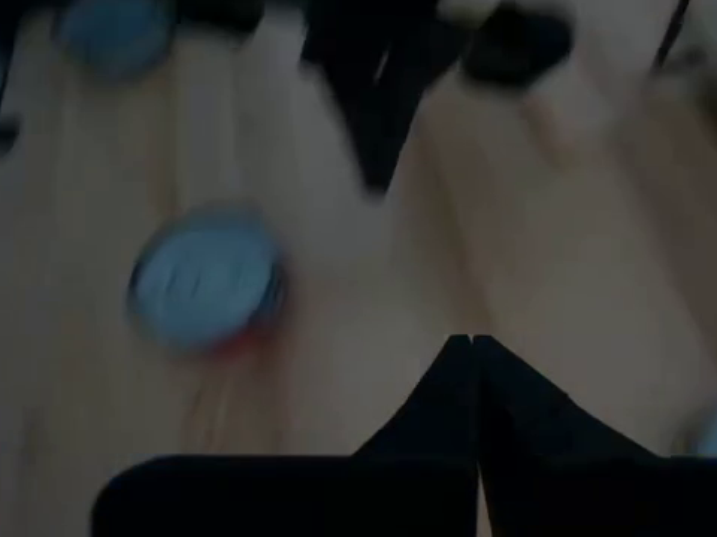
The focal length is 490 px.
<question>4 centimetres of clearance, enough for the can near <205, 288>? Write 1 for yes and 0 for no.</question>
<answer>0</answer>
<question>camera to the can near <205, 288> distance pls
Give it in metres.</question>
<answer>0.276 metres</answer>
